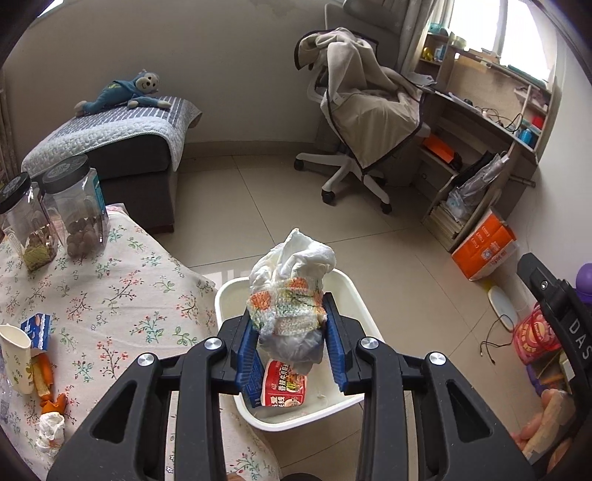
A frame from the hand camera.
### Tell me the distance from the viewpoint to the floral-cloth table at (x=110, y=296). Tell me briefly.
Estimated at 25.5 cm.

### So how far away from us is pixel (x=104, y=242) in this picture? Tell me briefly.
It's about 30.8 cm away.

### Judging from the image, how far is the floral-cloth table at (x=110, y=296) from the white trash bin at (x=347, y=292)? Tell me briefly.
Roughly 38.1 cm.

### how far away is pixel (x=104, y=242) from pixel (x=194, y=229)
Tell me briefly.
They're about 44.0 cm apart.

